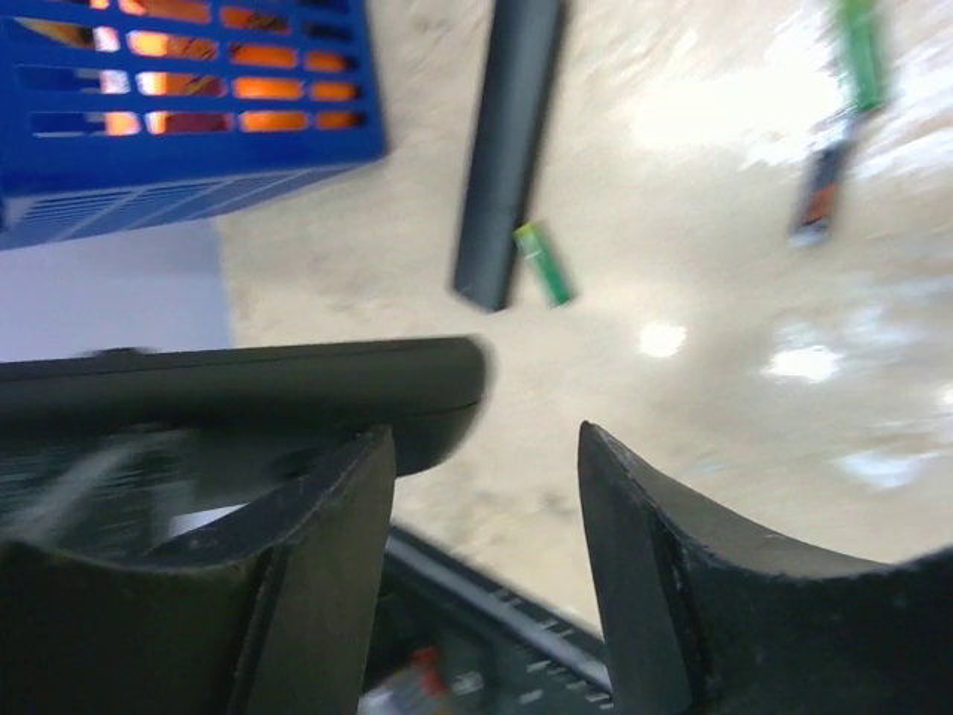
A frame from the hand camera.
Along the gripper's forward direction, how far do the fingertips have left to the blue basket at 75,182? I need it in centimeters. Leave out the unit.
11.5
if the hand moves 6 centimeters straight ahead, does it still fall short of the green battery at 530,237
yes
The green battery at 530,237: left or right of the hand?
right
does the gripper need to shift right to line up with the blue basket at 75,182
no
